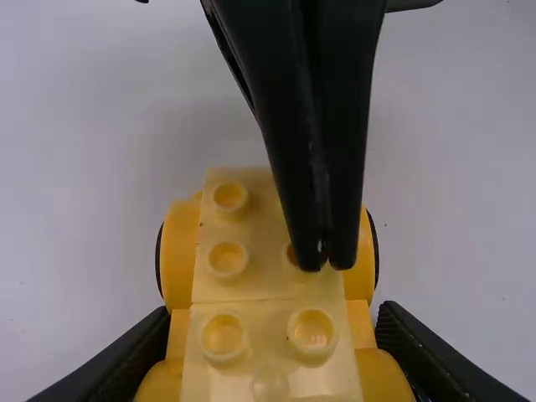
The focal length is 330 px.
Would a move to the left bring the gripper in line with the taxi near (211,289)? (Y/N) Y
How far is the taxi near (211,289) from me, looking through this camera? Depth: 0.070 m.
